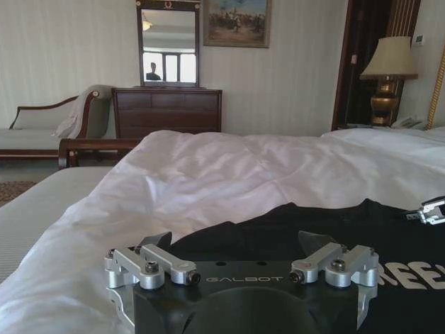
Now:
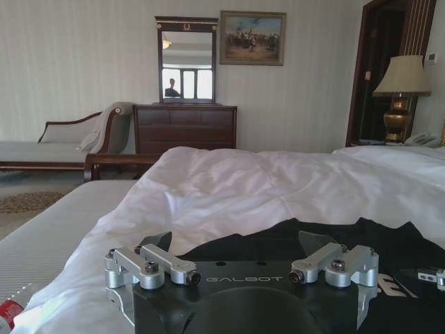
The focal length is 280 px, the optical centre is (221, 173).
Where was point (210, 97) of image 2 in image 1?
[193, 81]
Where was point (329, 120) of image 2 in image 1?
[315, 104]
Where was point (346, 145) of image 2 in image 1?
[333, 128]
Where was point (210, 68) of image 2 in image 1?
[193, 52]
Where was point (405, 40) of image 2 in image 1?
[393, 22]
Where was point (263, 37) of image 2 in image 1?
[248, 18]
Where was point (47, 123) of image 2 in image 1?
[19, 108]
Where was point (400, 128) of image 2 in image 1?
[386, 112]
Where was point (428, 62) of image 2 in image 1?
[415, 44]
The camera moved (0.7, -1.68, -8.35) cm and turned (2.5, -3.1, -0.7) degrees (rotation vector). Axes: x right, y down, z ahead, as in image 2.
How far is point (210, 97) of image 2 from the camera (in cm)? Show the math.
Match in image 1: (193, 81)
Lens distortion: small
With the camera's turn undone = (193, 81) rotated by (-2.5, 3.1, 0.7) degrees = (210, 94)
Disparity in y = 94 - 97 = -3 px, too small to triangulate
Estimated depth: about 353.3 cm
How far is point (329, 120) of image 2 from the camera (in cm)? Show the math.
Match in image 1: (315, 104)
Lens distortion: small
With the camera's turn undone = (315, 104) rotated by (-2.5, 3.1, 0.7) degrees = (332, 117)
Disparity in x = 332 - 329 = 3 px, too small to triangulate
Estimated depth: about 374.2 cm
